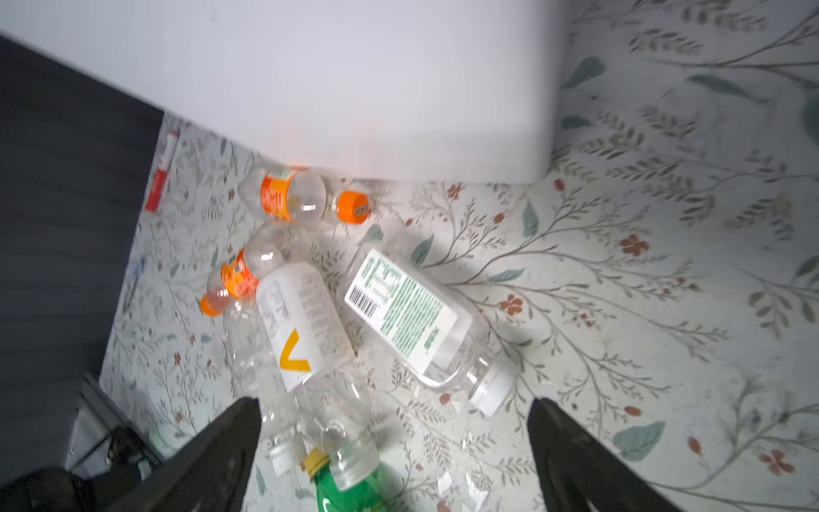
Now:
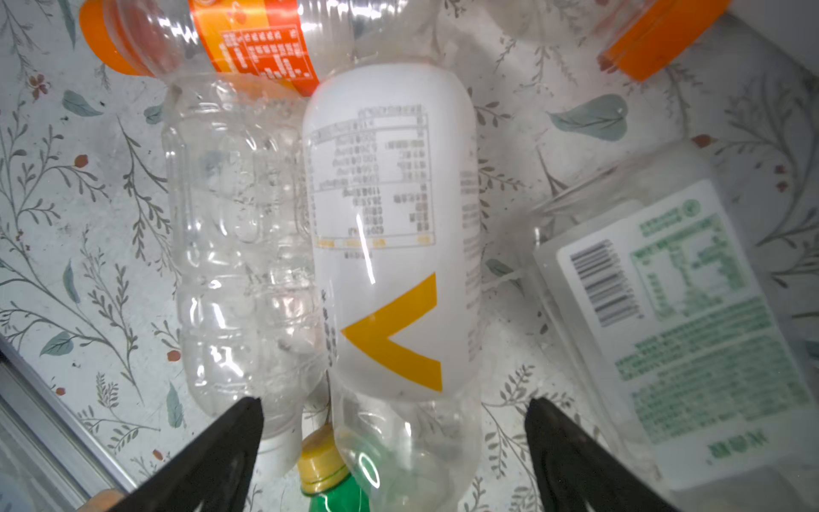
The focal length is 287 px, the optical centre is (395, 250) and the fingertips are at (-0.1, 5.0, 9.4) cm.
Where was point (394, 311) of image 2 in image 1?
[286, 347]
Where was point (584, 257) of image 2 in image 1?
[352, 295]
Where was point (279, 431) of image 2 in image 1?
[284, 438]
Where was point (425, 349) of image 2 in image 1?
[300, 357]
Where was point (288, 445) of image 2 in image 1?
[293, 448]
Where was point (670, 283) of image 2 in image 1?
[380, 289]
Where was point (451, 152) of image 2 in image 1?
[289, 288]
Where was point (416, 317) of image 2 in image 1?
[293, 346]
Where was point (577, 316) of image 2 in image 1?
[361, 319]
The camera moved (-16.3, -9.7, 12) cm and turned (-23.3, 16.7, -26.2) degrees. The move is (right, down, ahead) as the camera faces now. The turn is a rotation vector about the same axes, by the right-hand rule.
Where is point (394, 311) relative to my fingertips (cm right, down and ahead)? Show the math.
In image 1: (286, 347)
Lens distortion: small
Corrected for the turn = (286, 347) rotated by (23.3, -16.7, 26.2) degrees = (169, 148)
Parallax in x = 169 - 394 = -225 px
Pixels from centre = 169 - 395 = -226 px
Depth = (focal length * move right - pixels from centre * move ahead) / parallax = (287 * (-16.3) - (-226) * 12) / (-225) = (-4678.1 - (-2712)) / (-225) = -1966.1 / (-225) = 8.7 cm
Right of the camera ≈ 0.0 cm
Down from the camera ≈ 1.7 cm
Offset = (right, down, depth) - fingertips = (0.0, 1.7, 8.7) - (-0.1, 5.0, 9.4) = (0.1, -3.3, -0.7) cm
Between the fingers? no
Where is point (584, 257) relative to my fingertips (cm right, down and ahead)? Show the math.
In image 1: (352, 295)
Lens distortion: small
Corrected for the turn = (352, 295) rotated by (23.3, -16.7, 26.2) degrees = (269, 130)
Parallax in x = 269 - 584 = -315 px
Pixels from centre = 269 - 395 = -126 px
Depth = (focal length * move right - pixels from centre * move ahead) / parallax = (287 * (-16.3) - (-126) * 12) / (-315) = (-4678.1 - (-1512)) / (-315) = -3166.1 / (-315) = 10.1 cm
Right of the camera = (x - centre x) * depth / focal length = (584 - 395) * 10.1 / 287 = 6.7 cm
Down from the camera = (y - centre y) * depth / focal length = (257 - 250) * 10.1 / 287 = 0.2 cm
Offset = (right, down, depth) - fingertips = (6.7, 0.2, 10.1) - (-0.1, 5.0, 9.4) = (6.8, -4.8, 0.7) cm
Between the fingers? no
